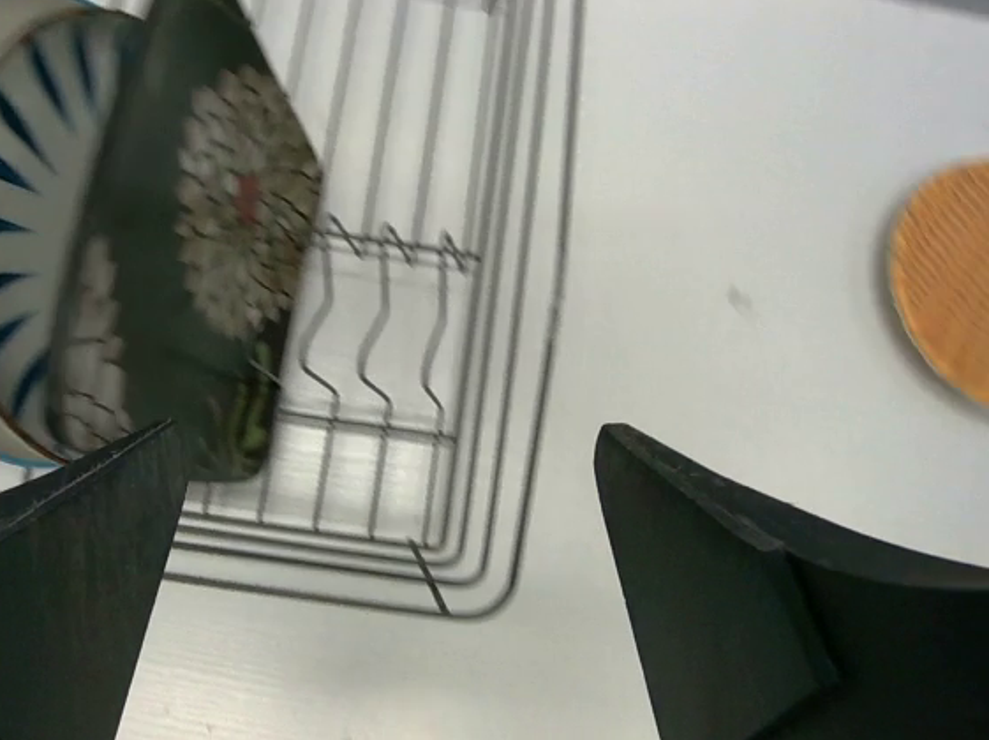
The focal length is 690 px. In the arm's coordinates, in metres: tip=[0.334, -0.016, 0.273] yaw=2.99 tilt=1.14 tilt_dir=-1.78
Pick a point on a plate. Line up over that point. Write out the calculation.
Plate: pixel (20, 133)
Spot straight below the gripper: (360, 496)
Gap right in the picture ≈ -0.134 m
Gap up in the picture ≈ 0.124 m
Picture right, in the arm's axes = (cos(yaw), sin(yaw)) = (cos(2.99), sin(2.99)) = (-0.989, 0.151)
Picture up, in the arm's axes = (-sin(yaw), cos(yaw)) = (-0.151, -0.989)
Move = gap right · picture right + gap up · picture up = -0.134 · (-0.989, 0.151) + 0.124 · (-0.151, -0.989) = (0.114, -0.143) m
New position = tip + move = (0.334, -0.016) + (0.114, -0.143) = (0.448, -0.159) m
Length of the move = √(0.114² + (-0.143)²) = 0.183 m
Lined up before moving (within 0.02 m)? 0.183 ≥ 0.02, so no
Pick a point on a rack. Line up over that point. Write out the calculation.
Rack: pixel (422, 46)
Spot straight below the gripper: (360, 496)
Gap right in the picture ≈ 0.034 m
Gap up in the picture ≈ 0.298 m
Picture right, in the arm's axes = (cos(yaw), sin(yaw)) = (cos(2.99), sin(2.99)) = (-0.989, 0.151)
Picture up, in the arm's axes = (-sin(yaw), cos(yaw)) = (-0.151, -0.989)
Move = gap right · picture right + gap up · picture up = 0.034 · (-0.989, 0.151) + 0.298 · (-0.151, -0.989) = (-0.079, -0.290) m
New position = tip + move = (0.334, -0.016) + (-0.079, -0.290) = (0.255, -0.306) m
Length of the move = √((-0.079)² + (-0.290)²) = 0.301 m
Lined up before moving (within 0.02 m)? 0.301 ≥ 0.02, so no
